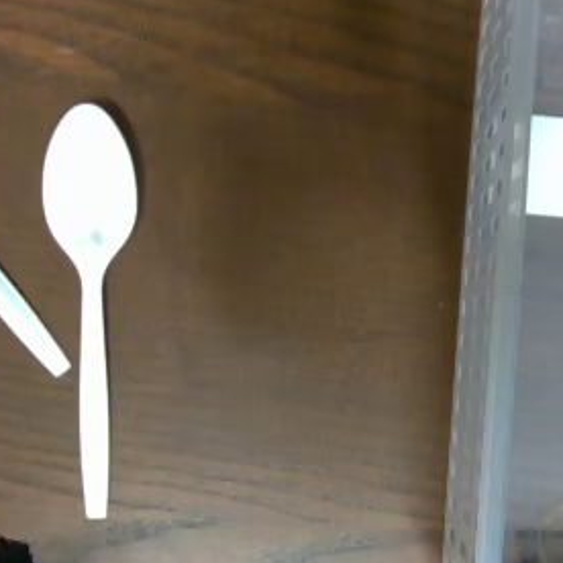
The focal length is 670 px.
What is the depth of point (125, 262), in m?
0.281
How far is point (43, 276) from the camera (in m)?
0.277
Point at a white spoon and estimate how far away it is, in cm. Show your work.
Location: (92, 202)
Opposite edges: (89, 105), (89, 517)
Span in the image = 517 - 105 = 412 px
Actual span ≈ 17.3 cm
Depth = focal length · actual span / span in the image = 670 · 17.3 / 412 = 28.1 cm
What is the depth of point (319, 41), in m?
0.291
